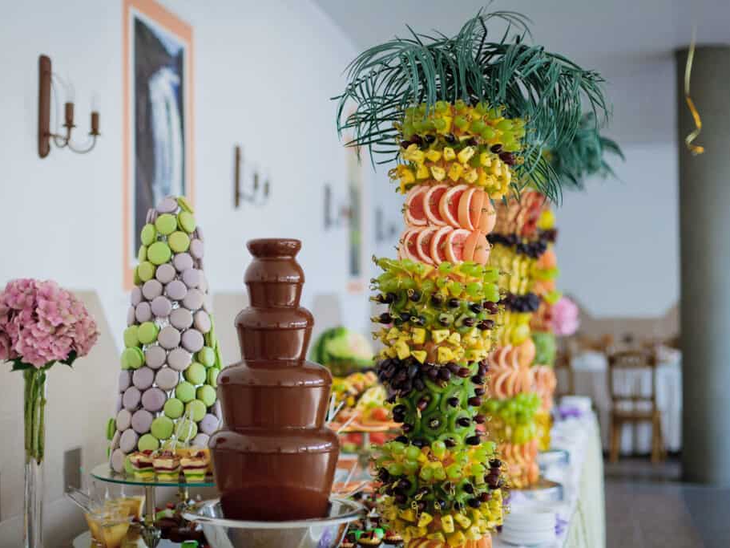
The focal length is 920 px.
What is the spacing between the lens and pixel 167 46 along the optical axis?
3.52 meters

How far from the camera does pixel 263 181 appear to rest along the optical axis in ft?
15.5

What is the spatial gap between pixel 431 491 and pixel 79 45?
1.85 meters

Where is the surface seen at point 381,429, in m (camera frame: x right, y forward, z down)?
(0.05, 2.88, 0.49)

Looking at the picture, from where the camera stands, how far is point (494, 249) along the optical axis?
3152 mm

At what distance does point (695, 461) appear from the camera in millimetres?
6962

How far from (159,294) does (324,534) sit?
795mm

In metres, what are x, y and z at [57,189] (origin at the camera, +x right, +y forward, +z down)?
(-0.92, 2.75, -0.25)

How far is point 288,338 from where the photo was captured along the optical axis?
5.25 ft

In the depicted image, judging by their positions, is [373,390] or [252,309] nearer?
[252,309]

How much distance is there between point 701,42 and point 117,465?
598 centimetres

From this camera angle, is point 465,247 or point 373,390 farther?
point 373,390

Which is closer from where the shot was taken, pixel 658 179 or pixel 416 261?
pixel 416 261

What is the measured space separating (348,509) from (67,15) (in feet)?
6.24

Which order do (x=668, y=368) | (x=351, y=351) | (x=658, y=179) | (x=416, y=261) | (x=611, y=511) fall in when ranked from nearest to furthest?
(x=416, y=261) → (x=351, y=351) → (x=611, y=511) → (x=668, y=368) → (x=658, y=179)

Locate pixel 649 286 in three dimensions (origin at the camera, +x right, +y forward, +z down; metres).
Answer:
(3.66, 11.87, 0.16)

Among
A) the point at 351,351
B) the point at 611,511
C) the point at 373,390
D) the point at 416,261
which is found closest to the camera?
the point at 416,261

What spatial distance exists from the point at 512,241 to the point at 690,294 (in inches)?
168

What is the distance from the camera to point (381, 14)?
580cm

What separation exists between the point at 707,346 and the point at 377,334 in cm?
557

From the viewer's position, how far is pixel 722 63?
688cm

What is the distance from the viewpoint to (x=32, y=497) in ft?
6.44

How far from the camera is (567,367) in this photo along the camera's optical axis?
8618 mm
